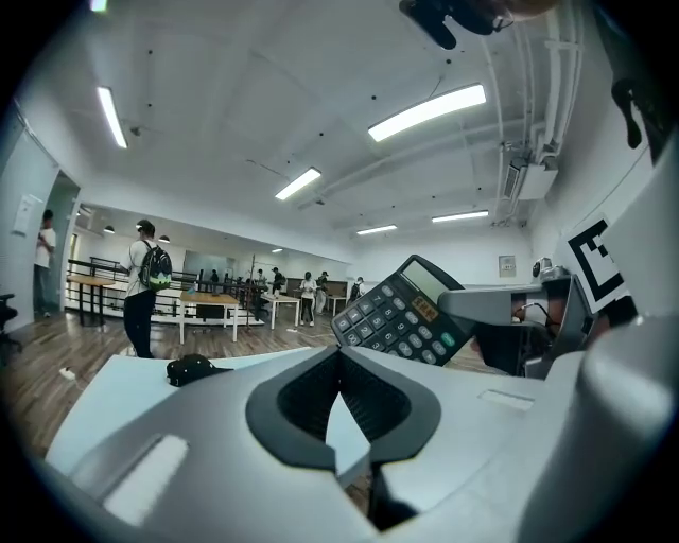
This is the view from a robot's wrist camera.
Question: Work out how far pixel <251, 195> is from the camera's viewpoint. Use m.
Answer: approximately 3.6 m

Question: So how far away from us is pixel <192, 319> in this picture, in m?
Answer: approximately 2.7 m

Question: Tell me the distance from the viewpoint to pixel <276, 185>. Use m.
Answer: approximately 3.5 m

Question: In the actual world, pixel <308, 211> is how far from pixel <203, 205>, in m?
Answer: approximately 2.8 m

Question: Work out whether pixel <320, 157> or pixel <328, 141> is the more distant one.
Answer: pixel <320, 157>

